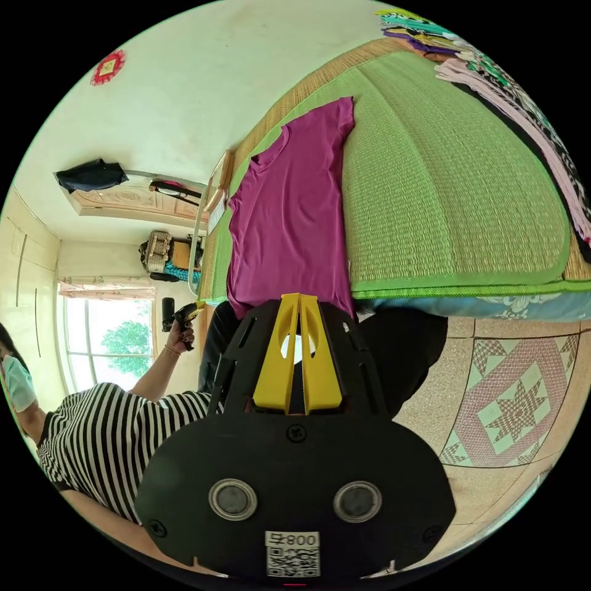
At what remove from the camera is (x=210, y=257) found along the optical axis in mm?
823

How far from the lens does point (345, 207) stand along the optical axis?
23.9 cm

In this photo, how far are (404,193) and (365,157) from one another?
0.344 feet

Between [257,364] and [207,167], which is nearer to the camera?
[257,364]

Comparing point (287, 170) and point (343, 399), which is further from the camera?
point (287, 170)

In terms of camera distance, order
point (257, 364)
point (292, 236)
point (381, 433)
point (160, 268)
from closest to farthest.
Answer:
1. point (381, 433)
2. point (257, 364)
3. point (292, 236)
4. point (160, 268)

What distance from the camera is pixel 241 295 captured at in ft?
1.574

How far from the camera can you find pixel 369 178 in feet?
0.680

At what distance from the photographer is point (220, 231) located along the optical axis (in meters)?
0.742

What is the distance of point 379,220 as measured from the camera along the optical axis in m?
0.197

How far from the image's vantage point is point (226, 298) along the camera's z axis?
57.7 centimetres

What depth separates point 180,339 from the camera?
0.448 m

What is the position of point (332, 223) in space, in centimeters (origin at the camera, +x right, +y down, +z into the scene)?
(5.9, -12.0, 25.4)

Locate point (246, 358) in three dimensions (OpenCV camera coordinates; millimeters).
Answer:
(-22, 26, 73)

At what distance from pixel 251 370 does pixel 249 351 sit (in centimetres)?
1.0

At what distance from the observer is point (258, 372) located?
0.069 meters

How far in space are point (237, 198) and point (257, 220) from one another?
0.814 feet

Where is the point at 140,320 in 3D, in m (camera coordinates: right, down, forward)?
(-2.383, 0.317, 2.020)

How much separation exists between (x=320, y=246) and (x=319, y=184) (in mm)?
127

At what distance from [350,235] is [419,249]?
0.326ft

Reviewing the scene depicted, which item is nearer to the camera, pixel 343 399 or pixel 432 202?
pixel 343 399

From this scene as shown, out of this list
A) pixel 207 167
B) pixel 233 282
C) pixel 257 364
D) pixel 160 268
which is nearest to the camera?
pixel 257 364

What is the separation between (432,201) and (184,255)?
8.031ft
